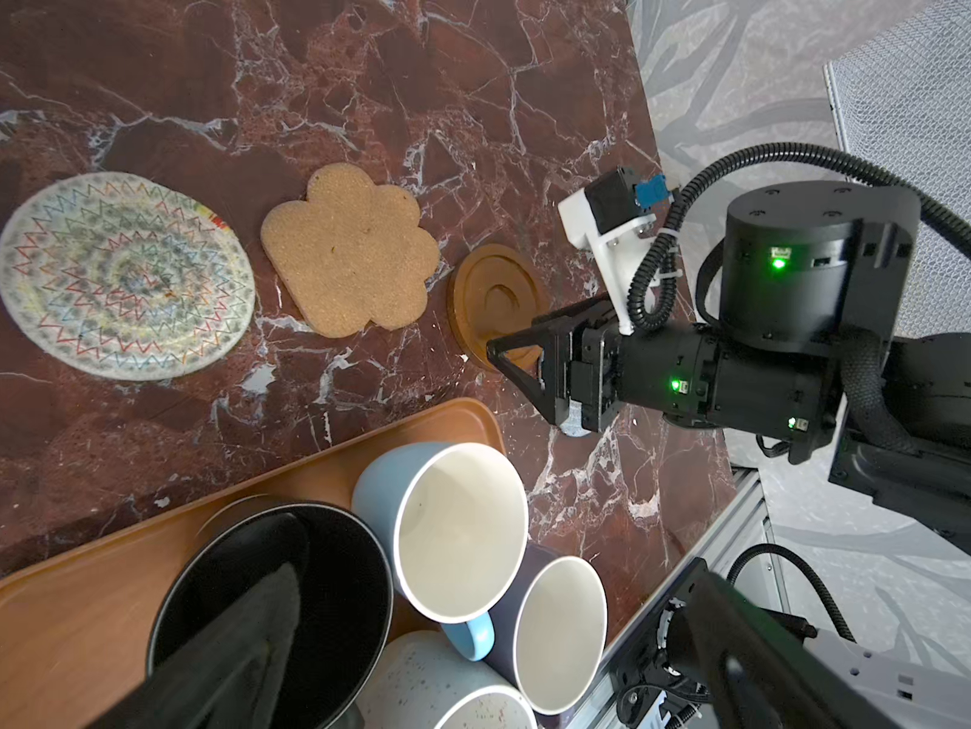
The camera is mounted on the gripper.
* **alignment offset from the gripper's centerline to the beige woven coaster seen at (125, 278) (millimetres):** left: 194 / up: 27
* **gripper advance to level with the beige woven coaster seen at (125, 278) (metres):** 0.156
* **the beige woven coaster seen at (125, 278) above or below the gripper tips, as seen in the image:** above
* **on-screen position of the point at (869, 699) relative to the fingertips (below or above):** below
